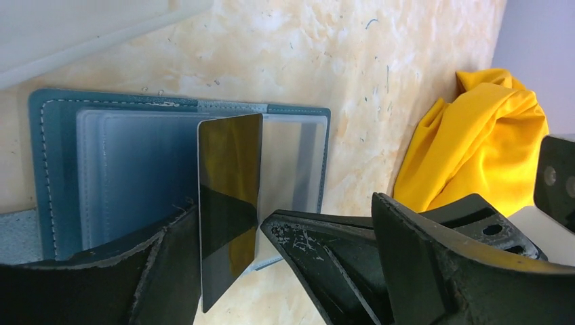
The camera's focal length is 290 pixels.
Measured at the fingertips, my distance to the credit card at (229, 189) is 32 millimeters.
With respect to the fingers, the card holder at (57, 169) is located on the left.
